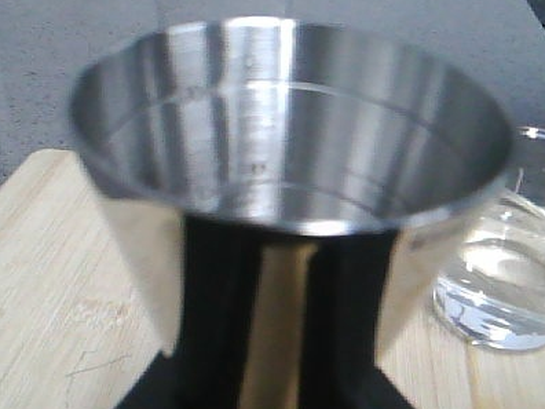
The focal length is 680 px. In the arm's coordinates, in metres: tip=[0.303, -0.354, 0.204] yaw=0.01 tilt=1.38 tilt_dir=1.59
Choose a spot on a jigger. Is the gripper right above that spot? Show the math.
Jigger: at (292, 172)
Spot straight below the gripper: (261, 373)
Offset right in the picture ~ 0.004 m
Offset up in the picture ~ 0.000 m
Picture right, in the arm's axes = (cos(yaw), sin(yaw)) = (cos(0.01), sin(0.01)) = (1.000, 0.010)
Picture up, in the arm's axes = (-sin(yaw), cos(yaw)) = (-0.010, 1.000)
Move = offset right * picture right + offset up * picture up = 0.004 * (1.000, 0.010) + 0.000 * (-0.010, 1.000) = (0.004, 0.000) m
Goal = tip + move = (0.303, -0.354) + (0.004, 0.000) = (0.307, -0.354) m
Distance to move = sqrt(0.004**2 + 0.000**2) = 0.004 m
Lined up (within 0.02 m)? 0.004 < 0.02, so yes
